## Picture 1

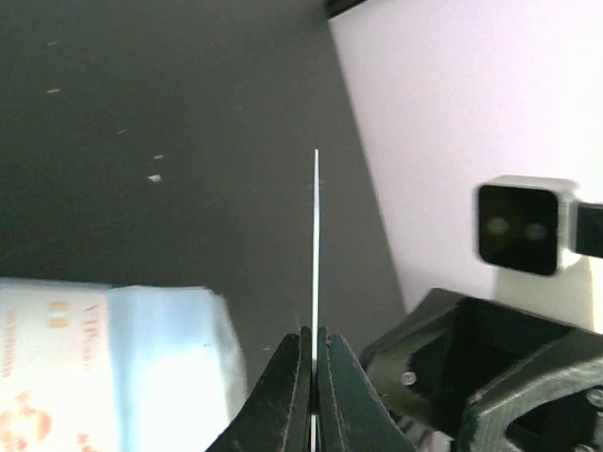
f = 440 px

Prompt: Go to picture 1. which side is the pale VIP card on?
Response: left

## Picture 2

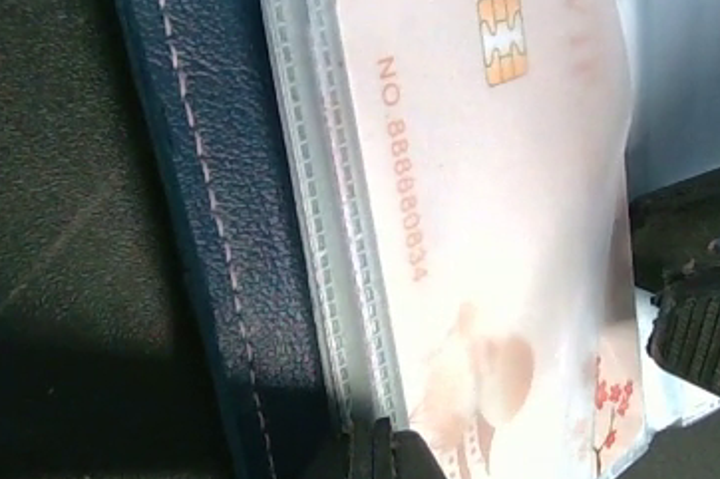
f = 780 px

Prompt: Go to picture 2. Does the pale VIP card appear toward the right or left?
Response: right

